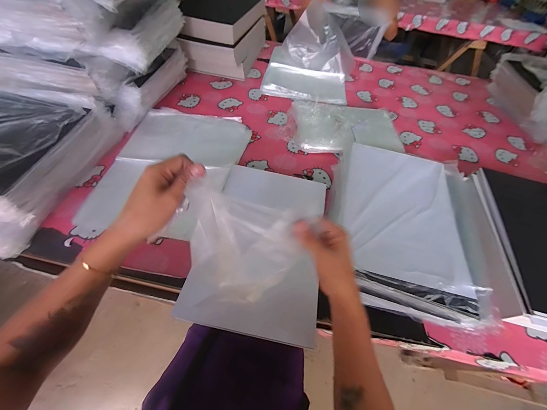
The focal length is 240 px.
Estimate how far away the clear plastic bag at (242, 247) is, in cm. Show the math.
Edge pixels: (192, 180), (313, 221)
True size: about 16.8 cm
Size in pixels = sqrt((313 - 192)^2 + (221 - 180)^2) = 128 px
Distance = focal length * true size / size in pixels = 240 * 16.8 / 128 = 31.5 cm
